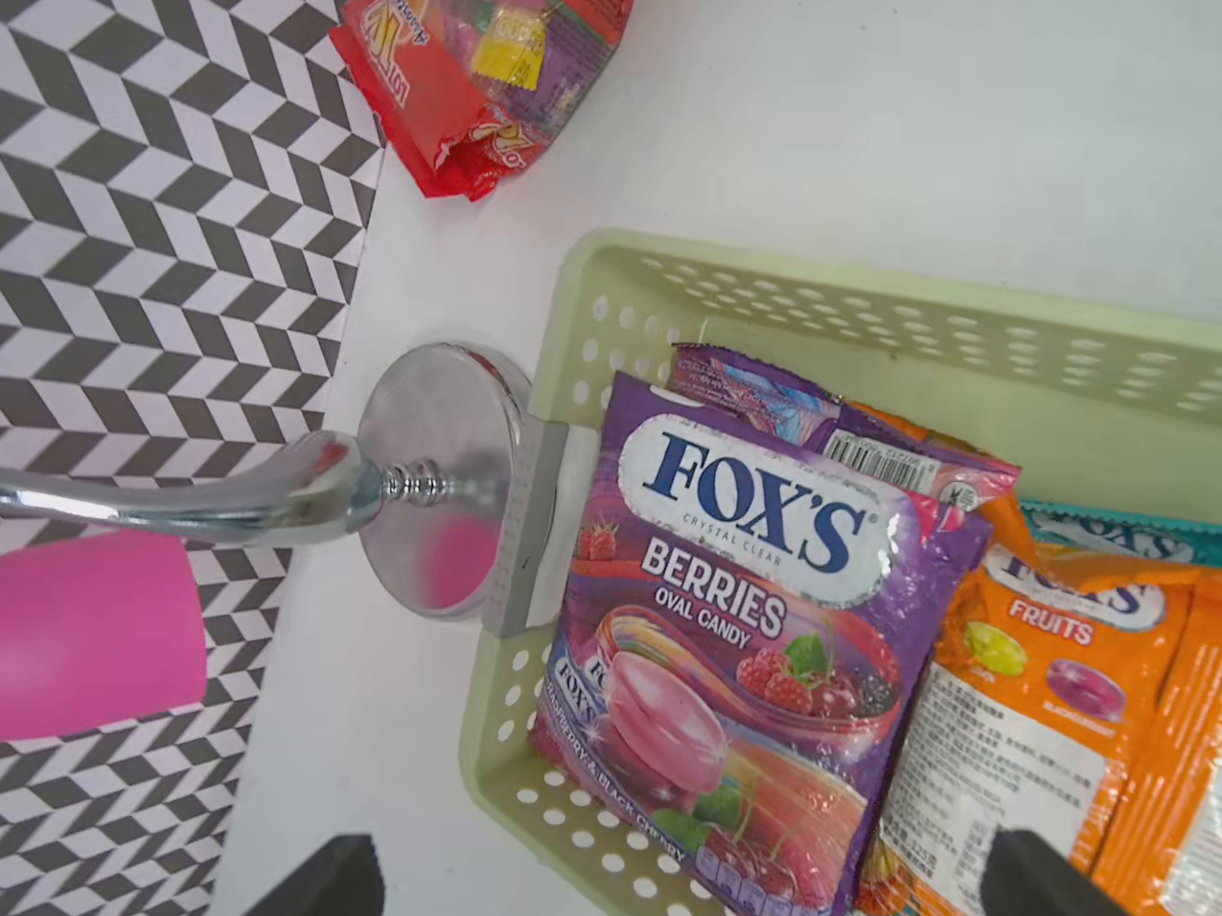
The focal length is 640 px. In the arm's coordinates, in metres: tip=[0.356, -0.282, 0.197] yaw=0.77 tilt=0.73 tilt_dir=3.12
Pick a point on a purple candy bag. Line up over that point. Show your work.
Purple candy bag: pixel (763, 577)
Where the gripper would land: (846, 685)
Offset right in the image ≈ -0.025 m
Offset up in the image ≈ 0.027 m
Image right, in the arm's axes = (cos(yaw), sin(yaw)) = (cos(0.77), sin(0.77)) = (0.718, 0.696)
Image up, in the arm's axes = (-sin(yaw), cos(yaw)) = (-0.696, 0.718)
Move = offset right · image right + offset up · image up = -0.025 · (0.718, 0.696) + 0.027 · (-0.696, 0.718) = (-0.037, 0.002) m
Target = tip + move = (0.356, -0.282) + (-0.037, 0.002) = (0.319, -0.280) m
Distance to move = √((-0.037)² + 0.002²) = 0.037 m
Lined up to begin with (within 0.02 m)? 0.037 ≥ 0.02, so no
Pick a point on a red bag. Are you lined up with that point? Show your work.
Red bag: pixel (475, 38)
Where the gripper would land: (846, 685)
Offset right in the image ≈ -0.159 m
Offset up in the image ≈ 0.236 m
Image right, in the arm's axes = (cos(yaw), sin(yaw)) = (cos(0.77), sin(0.77)) = (0.718, 0.696)
Image up, in the arm's axes = (-sin(yaw), cos(yaw)) = (-0.696, 0.718)
Move = offset right · image right + offset up · image up = -0.159 · (0.718, 0.696) + 0.236 · (-0.696, 0.718) = (-0.278, 0.059) m
Target = tip + move = (0.356, -0.282) + (-0.278, 0.059) = (0.078, -0.223) m
Distance to move = √((-0.278)² + 0.059²) = 0.284 m
Lined up (within 0.02 m)? 0.284 ≥ 0.02, so no
